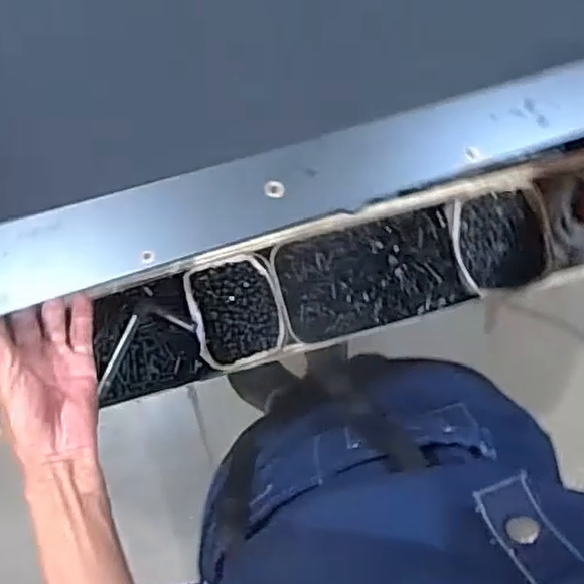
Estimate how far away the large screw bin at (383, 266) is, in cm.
83.0
